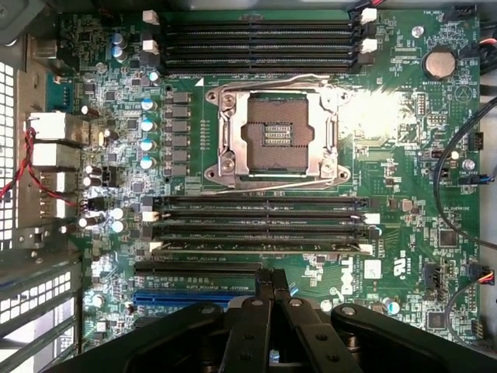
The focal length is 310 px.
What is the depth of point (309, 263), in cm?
21.6
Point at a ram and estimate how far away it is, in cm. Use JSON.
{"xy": [259, 247], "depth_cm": 21.5}
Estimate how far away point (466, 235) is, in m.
0.21
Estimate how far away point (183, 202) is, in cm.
21.5
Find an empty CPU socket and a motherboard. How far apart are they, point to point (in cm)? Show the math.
Empty CPU socket: at (276, 134), depth: about 21.6 cm
Motherboard: at (404, 202), depth: about 21.3 cm
Difference across the image: about 10.2 cm
Depth difference = 21.6 - 21.3 = 0.3 cm
Distance = sqrt(difference across the image^2 + depth difference^2) = sqrt(10.2^2 + 0.3^2) = 10.2 cm
